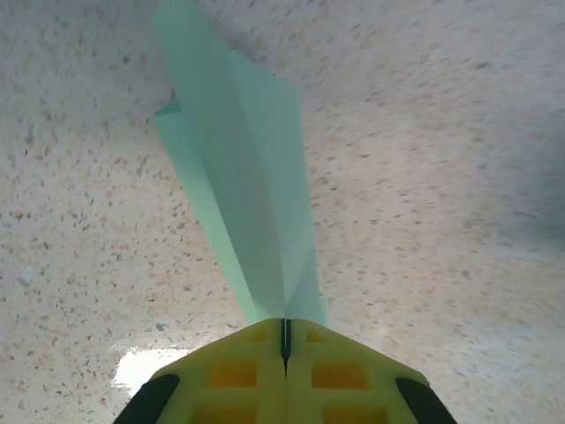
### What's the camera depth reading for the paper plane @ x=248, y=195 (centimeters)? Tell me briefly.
19.4 centimeters.

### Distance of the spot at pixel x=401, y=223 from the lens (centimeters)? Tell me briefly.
Roughly 20.8 centimeters from the viewpoint.

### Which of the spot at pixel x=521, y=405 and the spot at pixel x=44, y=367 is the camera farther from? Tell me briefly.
The spot at pixel x=521, y=405 lies farther out.

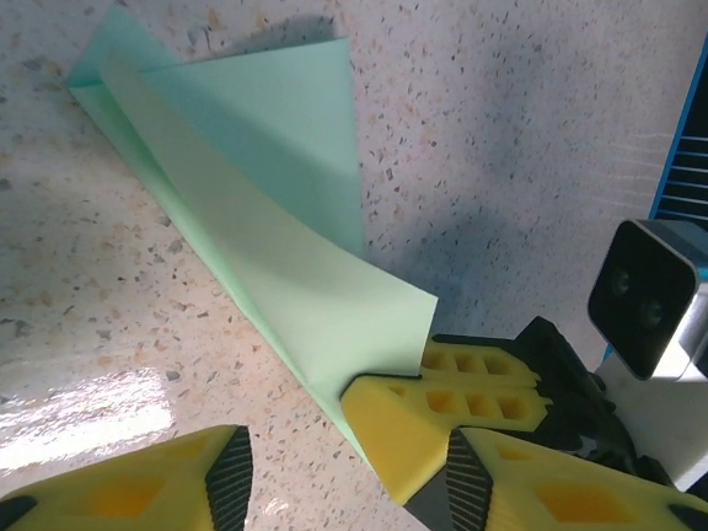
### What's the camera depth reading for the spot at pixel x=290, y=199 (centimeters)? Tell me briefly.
14.0 centimeters.

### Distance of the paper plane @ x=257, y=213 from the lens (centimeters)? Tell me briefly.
Roughly 12.1 centimeters from the viewpoint.

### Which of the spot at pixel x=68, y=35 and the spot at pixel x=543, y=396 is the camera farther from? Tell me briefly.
The spot at pixel x=543, y=396 lies farther out.

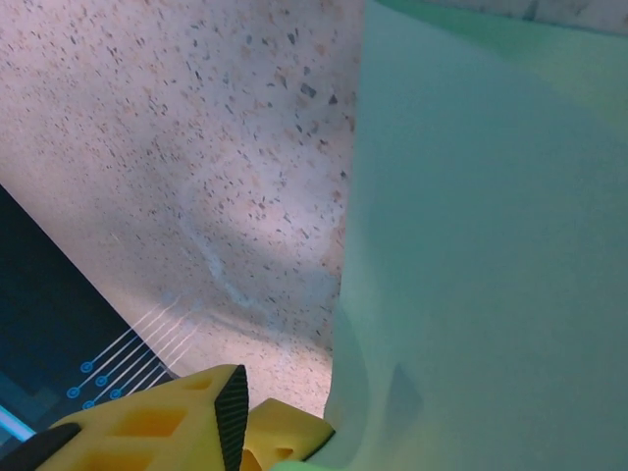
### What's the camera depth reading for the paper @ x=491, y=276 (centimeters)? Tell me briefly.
8.8 centimeters.

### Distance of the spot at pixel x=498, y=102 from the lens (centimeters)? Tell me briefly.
Roughly 7.0 centimeters from the viewpoint.

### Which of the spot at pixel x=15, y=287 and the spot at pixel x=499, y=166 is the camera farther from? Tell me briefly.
The spot at pixel x=15, y=287 lies farther out.

